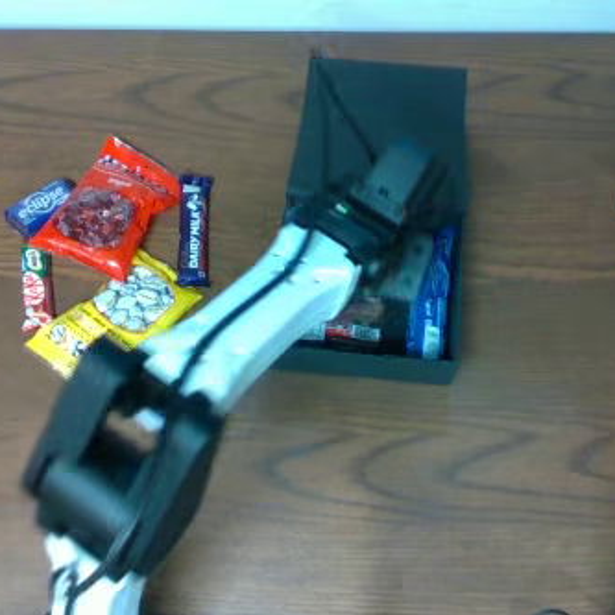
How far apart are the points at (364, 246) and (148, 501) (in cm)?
24.0
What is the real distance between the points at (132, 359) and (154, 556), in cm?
12.2
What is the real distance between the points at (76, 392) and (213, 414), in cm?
8.0
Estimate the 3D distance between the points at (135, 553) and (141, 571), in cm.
1.9
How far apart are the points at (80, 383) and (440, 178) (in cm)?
35.0
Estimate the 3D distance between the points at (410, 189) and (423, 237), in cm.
12.8
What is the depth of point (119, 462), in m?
0.503
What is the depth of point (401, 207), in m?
0.667
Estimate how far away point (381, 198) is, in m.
0.670
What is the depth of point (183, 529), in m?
0.533
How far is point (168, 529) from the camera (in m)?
0.499
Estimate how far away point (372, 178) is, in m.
0.671
